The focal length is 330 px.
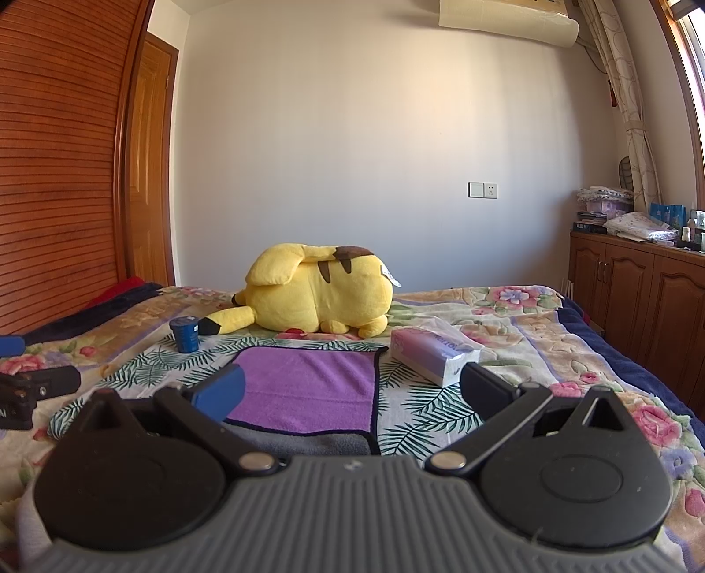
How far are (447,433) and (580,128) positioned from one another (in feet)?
6.719

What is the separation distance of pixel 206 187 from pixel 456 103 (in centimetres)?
160.5

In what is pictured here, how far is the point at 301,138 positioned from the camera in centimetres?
173.2

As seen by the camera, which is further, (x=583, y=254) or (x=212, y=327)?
(x=583, y=254)

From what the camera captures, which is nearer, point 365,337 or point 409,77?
point 365,337

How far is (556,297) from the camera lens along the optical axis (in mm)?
951

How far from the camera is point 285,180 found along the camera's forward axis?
70.92 inches

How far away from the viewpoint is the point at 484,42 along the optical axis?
144.6 cm

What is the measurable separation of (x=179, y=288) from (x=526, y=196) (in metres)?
1.812

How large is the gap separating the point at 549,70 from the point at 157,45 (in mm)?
2532

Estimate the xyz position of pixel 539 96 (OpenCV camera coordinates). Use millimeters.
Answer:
(1114, -1169, 1483)

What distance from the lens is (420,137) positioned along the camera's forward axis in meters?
1.659

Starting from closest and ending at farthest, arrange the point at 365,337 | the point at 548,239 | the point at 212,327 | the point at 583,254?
the point at 212,327, the point at 365,337, the point at 583,254, the point at 548,239

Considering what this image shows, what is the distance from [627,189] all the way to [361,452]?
199.2cm

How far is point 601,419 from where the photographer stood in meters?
0.066

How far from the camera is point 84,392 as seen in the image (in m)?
0.423

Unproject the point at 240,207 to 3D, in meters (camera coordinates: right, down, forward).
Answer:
(-0.698, -0.502, 1.869)

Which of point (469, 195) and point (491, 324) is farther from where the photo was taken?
point (469, 195)

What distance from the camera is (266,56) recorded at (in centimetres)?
162.0

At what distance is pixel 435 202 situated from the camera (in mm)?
1733

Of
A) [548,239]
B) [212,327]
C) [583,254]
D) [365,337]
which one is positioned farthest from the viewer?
[548,239]

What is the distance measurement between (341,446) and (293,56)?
81.87 inches

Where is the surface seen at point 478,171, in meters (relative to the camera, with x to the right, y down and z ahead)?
(0.694, -0.667, 1.658)
